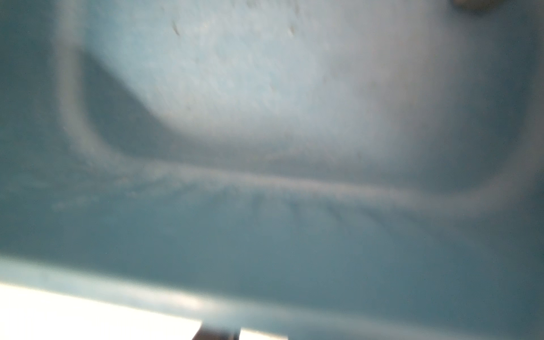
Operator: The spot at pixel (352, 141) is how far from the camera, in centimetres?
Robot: 9.0 cm
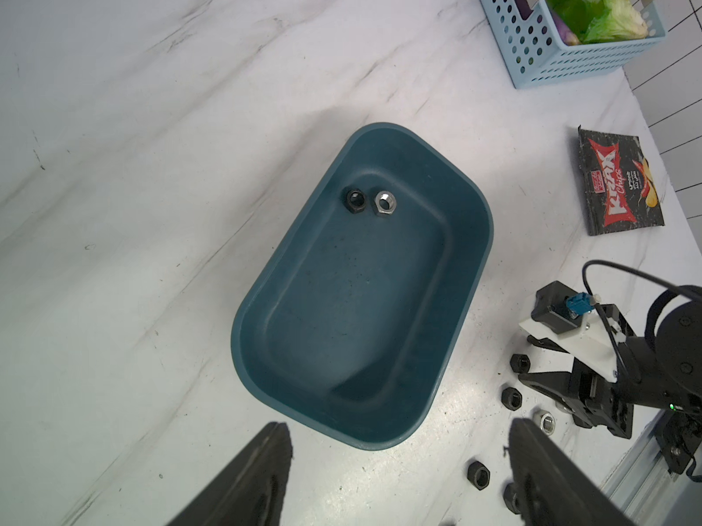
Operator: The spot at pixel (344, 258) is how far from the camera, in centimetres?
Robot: 30.0 cm
